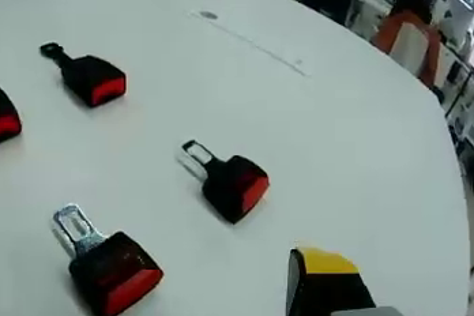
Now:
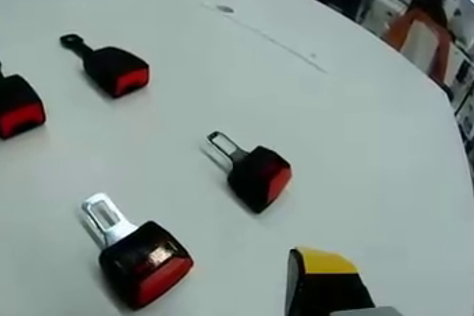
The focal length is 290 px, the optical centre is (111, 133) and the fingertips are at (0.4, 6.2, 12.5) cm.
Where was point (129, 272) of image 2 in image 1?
[99, 282]
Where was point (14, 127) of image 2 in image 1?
out of view
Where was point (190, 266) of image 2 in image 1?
[159, 277]
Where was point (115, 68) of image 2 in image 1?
[93, 77]
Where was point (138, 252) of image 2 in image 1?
[107, 263]
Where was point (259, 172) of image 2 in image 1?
[234, 182]
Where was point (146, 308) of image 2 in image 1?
out of view
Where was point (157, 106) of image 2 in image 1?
[135, 115]
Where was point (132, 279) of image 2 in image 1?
[102, 290]
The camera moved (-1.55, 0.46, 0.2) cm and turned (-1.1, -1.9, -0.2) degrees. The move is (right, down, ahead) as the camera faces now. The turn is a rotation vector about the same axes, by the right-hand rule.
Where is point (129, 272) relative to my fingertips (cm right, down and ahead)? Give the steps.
Same point in image 1: (99, 282)
Lens distortion: too large to triangulate
Depth ≈ 17.3 cm
Right of the camera ≈ 1.2 cm
Down from the camera ≈ 9.0 cm
From the fingertips = (right, down, depth) − fingertips = (1.2, 9.0, 17.3) − (0.4, 6.2, 12.5) = (0.8, 2.8, 4.8) cm
If I closed now, would that point be between the fingertips? no
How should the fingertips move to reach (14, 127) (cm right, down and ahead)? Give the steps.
Same point in image 1: out of view, so can't triangulate
Depth ≈ 27.7 cm
Right of the camera ≈ -9.7 cm
Down from the camera ≈ -0.6 cm
From the fingertips = (right, down, depth) − fingertips = (-9.7, -0.6, 27.7) − (0.4, 6.2, 12.5) = (-10.1, -6.8, 15.2) cm
If I closed now, would that point be between the fingertips? no
